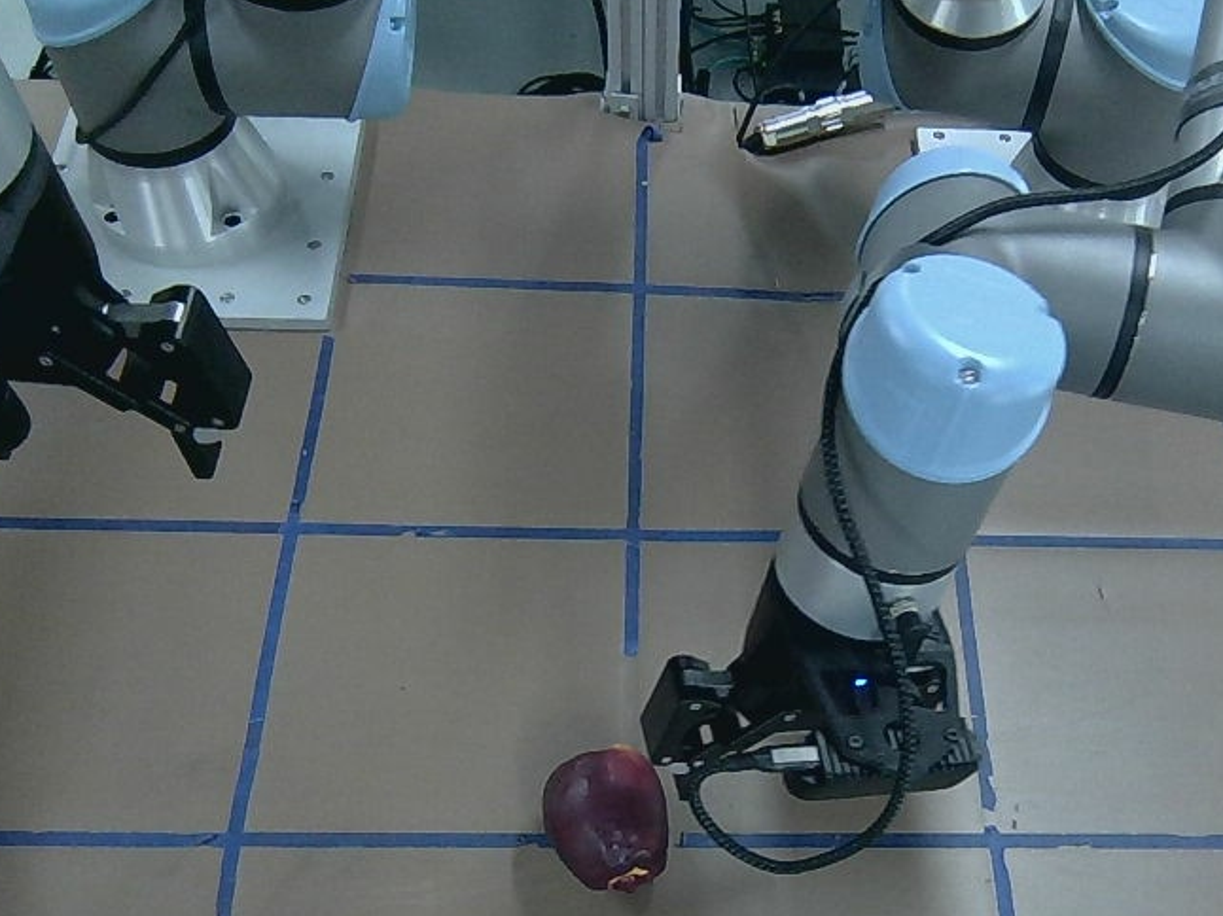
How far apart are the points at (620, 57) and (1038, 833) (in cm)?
75.2
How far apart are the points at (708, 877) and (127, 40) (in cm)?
69.4
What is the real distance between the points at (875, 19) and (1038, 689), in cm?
49.8
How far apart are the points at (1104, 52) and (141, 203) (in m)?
0.734
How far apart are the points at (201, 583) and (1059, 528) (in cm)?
62.6
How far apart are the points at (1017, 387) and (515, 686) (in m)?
0.522
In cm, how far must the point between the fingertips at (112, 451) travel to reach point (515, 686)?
35.4
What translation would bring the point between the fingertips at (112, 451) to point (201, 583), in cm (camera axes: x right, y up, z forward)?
-9.6, -4.5, 33.9
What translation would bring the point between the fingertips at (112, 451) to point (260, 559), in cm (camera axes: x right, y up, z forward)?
-5.8, -2.6, 34.9
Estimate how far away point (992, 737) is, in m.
0.903
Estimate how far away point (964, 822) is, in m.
0.870
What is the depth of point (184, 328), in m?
0.507
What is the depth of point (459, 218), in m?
1.123
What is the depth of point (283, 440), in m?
1.000
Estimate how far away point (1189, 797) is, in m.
0.889
